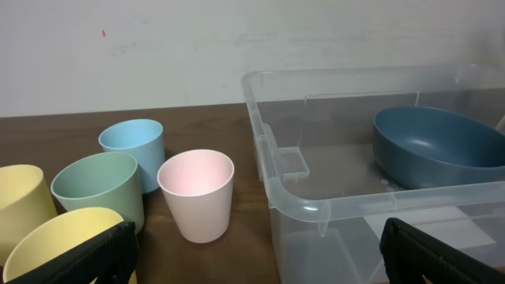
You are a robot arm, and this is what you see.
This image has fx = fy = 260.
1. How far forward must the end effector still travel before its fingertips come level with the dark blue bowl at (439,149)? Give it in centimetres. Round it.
27 centimetres along the approach axis.
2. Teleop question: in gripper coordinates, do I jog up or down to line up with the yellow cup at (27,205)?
In the end effector's frame, the vertical direction toward the yellow cup at (27,205) is down.
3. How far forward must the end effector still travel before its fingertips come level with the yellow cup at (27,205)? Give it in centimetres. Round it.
11 centimetres along the approach axis.
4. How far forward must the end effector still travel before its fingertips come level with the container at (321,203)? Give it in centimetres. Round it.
5 centimetres along the approach axis.
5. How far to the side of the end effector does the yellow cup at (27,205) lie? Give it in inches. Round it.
Close to 8 inches left.
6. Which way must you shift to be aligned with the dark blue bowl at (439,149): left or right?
Right, no doubt.
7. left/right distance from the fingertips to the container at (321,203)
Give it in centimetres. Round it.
4 centimetres right to line up with the container at (321,203).
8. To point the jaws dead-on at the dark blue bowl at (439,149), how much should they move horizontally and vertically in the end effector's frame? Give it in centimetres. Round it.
To line the gripper up with the dark blue bowl at (439,149) in its own frame, it should move 28 centimetres right and 11 centimetres down.
